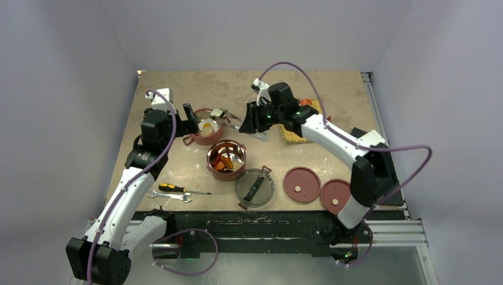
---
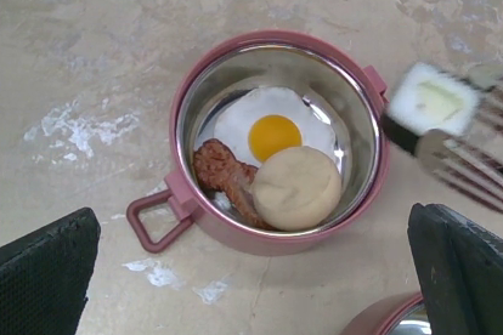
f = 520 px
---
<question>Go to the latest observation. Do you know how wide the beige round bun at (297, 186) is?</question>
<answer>5.8 cm</answer>
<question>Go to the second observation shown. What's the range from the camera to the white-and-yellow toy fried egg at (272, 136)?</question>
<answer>38.5 cm</answer>
